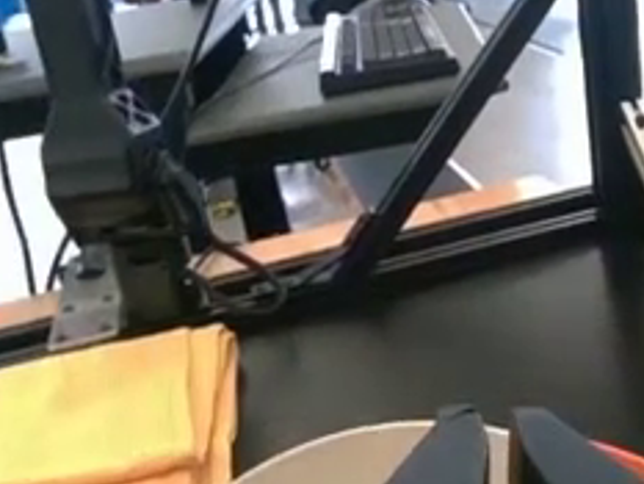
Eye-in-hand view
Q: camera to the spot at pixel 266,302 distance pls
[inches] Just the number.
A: 26.0
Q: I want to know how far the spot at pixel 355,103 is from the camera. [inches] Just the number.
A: 38.2
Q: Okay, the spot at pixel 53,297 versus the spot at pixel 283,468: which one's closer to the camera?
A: spot at pixel 283,468
